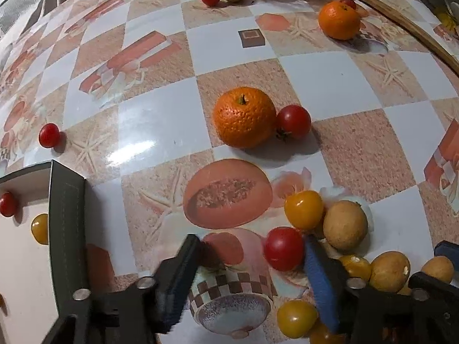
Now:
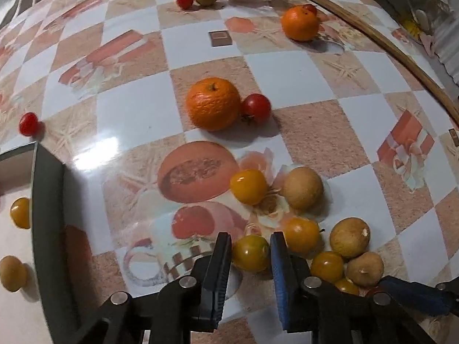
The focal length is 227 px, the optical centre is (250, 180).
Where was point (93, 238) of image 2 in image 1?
[115, 258]
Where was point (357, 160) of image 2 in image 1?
[403, 181]
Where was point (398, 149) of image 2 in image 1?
[445, 167]
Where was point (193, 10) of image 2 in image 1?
[220, 7]
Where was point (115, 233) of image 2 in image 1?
[138, 255]
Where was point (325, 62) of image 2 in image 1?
[368, 64]
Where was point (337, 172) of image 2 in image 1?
[381, 195]
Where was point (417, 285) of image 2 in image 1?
moved
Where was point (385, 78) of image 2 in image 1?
[431, 82]
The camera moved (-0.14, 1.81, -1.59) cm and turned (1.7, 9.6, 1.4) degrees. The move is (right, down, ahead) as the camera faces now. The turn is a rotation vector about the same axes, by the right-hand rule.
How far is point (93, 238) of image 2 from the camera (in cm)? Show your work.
Same point in image 1: (115, 258)
Lens distortion: too large to triangulate
Depth ~ 11.9 cm
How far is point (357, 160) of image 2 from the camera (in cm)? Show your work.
Same point in image 1: (403, 181)
Lens distortion: too large to triangulate
Depth ~ 16.5 cm
